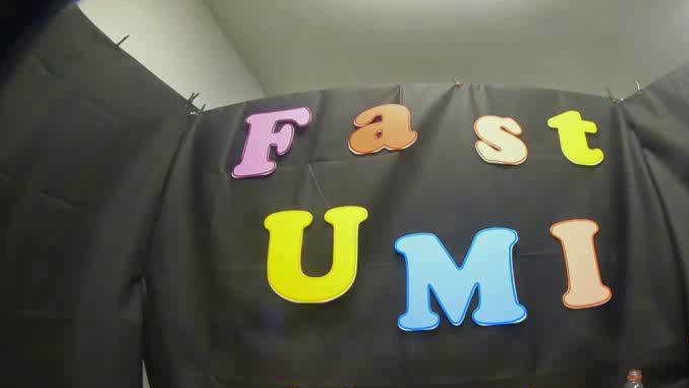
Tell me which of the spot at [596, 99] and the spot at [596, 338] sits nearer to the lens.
spot at [596, 338]

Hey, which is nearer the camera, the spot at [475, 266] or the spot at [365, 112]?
spot at [475, 266]

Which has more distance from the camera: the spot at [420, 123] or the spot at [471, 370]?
spot at [420, 123]

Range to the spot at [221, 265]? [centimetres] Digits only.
96.1

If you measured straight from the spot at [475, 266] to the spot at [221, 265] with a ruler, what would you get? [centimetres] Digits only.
76.2

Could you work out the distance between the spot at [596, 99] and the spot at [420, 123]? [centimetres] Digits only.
75.7

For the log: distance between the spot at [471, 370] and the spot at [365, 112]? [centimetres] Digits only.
100.1

